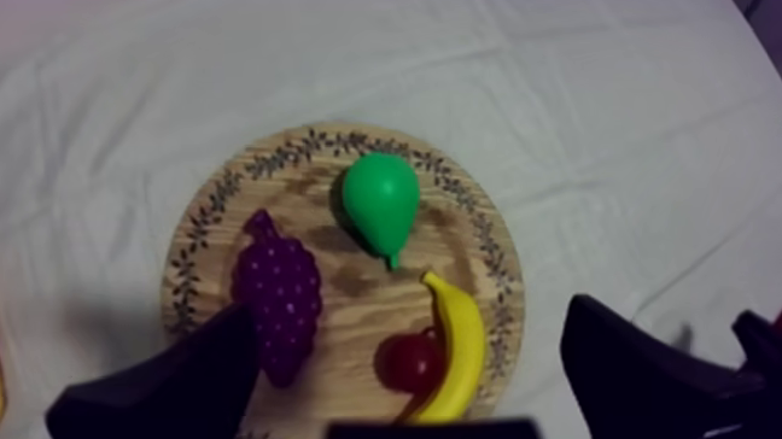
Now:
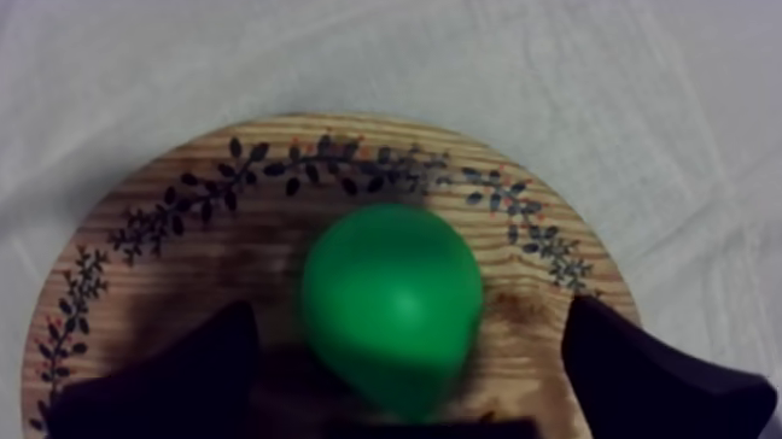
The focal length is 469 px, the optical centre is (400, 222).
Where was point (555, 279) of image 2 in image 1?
[459, 204]
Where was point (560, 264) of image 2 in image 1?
[461, 197]
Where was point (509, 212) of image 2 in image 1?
[435, 171]
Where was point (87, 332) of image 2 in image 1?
[223, 211]
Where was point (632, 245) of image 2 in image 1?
[506, 198]
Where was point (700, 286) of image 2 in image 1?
[554, 226]
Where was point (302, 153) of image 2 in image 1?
[342, 138]
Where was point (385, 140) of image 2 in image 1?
[378, 136]
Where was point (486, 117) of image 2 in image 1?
[426, 131]
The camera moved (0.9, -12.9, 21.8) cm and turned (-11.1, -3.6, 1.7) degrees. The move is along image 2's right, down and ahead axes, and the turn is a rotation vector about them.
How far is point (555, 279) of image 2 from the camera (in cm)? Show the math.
Match in image 1: (459, 204)
Lens distortion: small
Without the rotation = (459, 204) rotated by (11.1, 3.6, -1.7) degrees = (489, 108)
Parallax in y = 108 - 279 = -171 px
Pixels from centre = 108 - 222 = -114 px
Depth = (focal length * move down - pixels from centre * move ahead) / parallax = (469 * (-12.9) - (-114) * 21.8) / (-171) = (-6050.1 - (-2485.2)) / (-171) = -3564.9 / (-171) = 20.8 cm
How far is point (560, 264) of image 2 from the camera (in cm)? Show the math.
Match in image 1: (461, 197)
Lens distortion: too large to triangulate
Depth by eye ≈ 20.9 cm
